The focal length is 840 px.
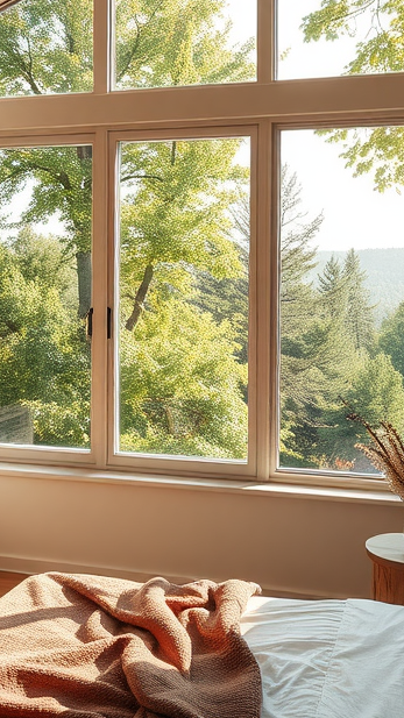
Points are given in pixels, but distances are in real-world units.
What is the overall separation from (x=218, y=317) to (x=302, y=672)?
2.23m

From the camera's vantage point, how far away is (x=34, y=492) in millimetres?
4435

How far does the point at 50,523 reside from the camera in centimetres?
443

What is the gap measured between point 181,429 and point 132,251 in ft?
3.11

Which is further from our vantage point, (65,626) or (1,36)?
(1,36)

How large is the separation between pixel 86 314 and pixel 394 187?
5.54 ft

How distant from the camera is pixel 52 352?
4485 millimetres

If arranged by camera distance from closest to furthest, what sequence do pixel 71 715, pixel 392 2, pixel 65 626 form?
pixel 71 715 < pixel 65 626 < pixel 392 2

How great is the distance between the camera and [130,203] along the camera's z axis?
14.1 ft

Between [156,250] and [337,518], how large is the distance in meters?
1.59

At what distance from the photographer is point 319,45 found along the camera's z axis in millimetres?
3917

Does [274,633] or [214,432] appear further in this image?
[214,432]

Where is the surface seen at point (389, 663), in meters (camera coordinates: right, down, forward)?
(0.48, 0.79, 2.21)

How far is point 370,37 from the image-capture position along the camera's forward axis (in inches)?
151

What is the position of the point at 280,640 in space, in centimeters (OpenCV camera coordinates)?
(22, 78, 239)

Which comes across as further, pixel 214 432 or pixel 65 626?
pixel 214 432

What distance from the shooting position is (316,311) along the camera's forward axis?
405 centimetres

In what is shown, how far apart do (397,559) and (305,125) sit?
206 cm

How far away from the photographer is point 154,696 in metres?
1.93

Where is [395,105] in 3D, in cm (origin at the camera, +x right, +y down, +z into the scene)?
(88, -116, 377)

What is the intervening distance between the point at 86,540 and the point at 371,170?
2.34 metres

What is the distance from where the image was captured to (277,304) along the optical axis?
13.5 feet

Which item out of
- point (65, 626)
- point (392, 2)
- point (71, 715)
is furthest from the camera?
point (392, 2)
